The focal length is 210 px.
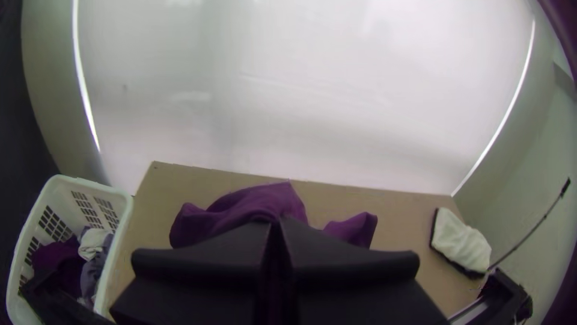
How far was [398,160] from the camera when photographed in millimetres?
713

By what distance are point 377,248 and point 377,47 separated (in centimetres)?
54.1

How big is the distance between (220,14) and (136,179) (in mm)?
720

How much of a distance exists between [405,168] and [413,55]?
46.9 cm

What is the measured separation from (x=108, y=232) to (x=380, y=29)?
102.7 centimetres

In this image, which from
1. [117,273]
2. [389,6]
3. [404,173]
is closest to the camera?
[117,273]

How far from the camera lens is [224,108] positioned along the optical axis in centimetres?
56.8

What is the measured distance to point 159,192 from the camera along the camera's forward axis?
1.544ft

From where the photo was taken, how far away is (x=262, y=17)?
404 mm

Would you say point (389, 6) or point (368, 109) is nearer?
point (389, 6)

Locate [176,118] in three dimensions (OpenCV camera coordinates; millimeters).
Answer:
(-302, -149, 580)

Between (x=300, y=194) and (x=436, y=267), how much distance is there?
0.51 m

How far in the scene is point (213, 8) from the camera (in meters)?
0.38

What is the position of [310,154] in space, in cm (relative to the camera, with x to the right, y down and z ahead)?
(12.2, -4.1, 68.6)

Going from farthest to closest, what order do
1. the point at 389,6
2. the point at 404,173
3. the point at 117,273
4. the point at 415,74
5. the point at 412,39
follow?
the point at 404,173, the point at 415,74, the point at 412,39, the point at 389,6, the point at 117,273

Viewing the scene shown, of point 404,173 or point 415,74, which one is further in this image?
point 404,173

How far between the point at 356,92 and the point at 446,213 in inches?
19.95

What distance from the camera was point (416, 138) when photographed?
644 mm

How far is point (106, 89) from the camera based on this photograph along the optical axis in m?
0.49

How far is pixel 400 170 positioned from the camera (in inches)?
29.47

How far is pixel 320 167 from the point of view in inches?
28.42

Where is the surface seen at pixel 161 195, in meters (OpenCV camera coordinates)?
(-0.282, 0.074, 0.465)

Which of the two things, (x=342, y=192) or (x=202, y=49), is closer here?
(x=202, y=49)
